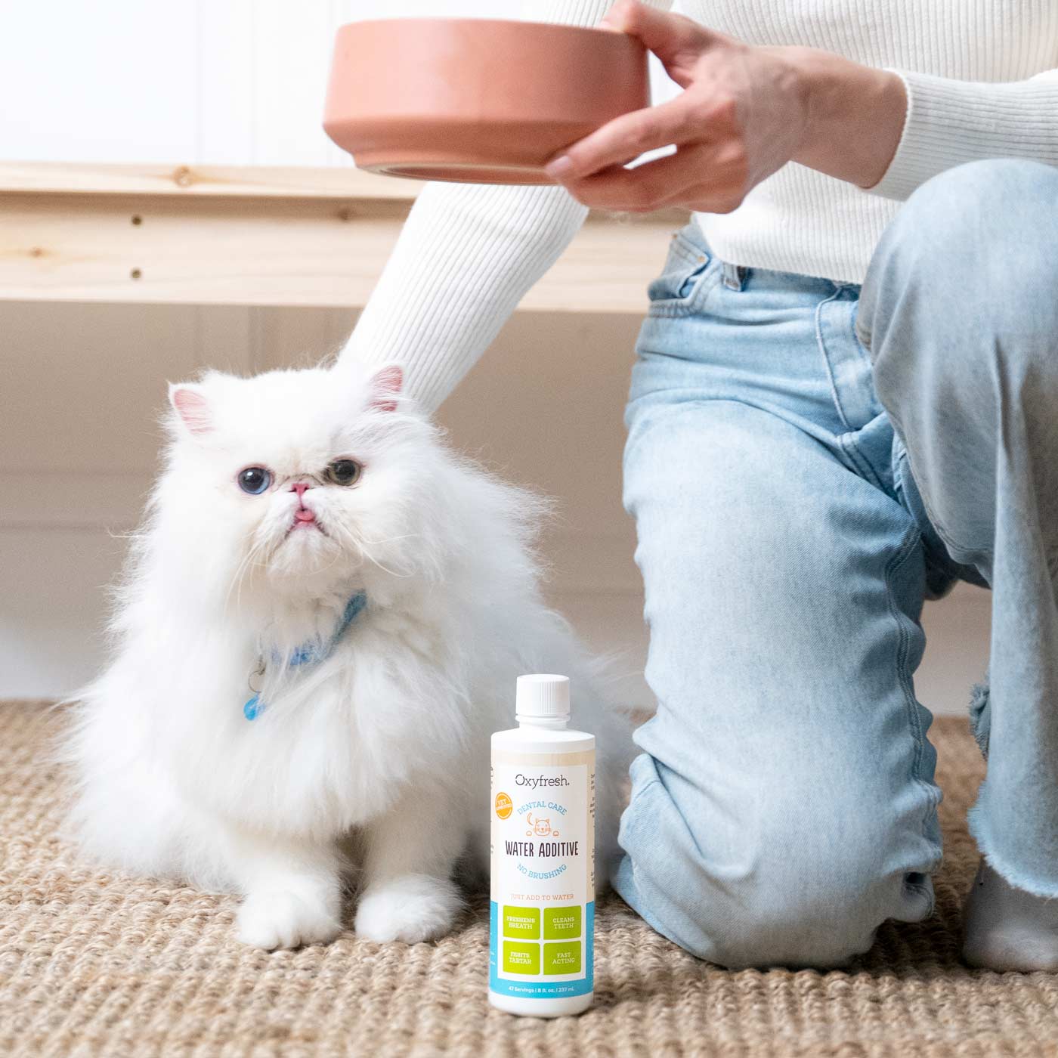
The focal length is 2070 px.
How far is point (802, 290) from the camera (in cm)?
133.3
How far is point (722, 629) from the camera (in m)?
1.245
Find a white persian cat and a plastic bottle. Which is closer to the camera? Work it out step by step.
White persian cat: pixel (320, 661), depth ≈ 120.0 cm
Plastic bottle: pixel (542, 858), depth ≈ 108.3 cm
Comparison: 108.3 < 120.0
Answer: plastic bottle
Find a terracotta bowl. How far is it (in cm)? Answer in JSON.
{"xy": [476, 94], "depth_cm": 100.7}
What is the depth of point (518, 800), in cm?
108.4
